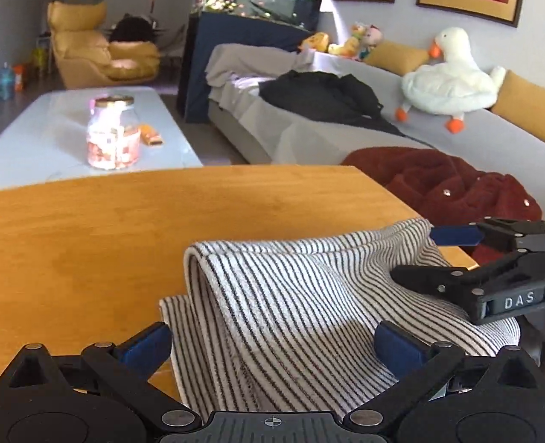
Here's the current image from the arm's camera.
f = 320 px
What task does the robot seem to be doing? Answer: Handling or folding fabric
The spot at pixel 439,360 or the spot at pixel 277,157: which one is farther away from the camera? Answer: The spot at pixel 277,157, by depth.
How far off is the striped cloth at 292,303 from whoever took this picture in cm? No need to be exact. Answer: It's about 15 cm away.
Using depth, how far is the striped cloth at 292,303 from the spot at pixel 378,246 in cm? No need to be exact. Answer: About 9 cm apart.
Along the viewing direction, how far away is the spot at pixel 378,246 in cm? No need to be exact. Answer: 20 cm from the camera.
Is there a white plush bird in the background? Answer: Yes
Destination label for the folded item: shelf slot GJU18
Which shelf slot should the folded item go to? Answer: GJU18
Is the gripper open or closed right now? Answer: Partly open, around cloth
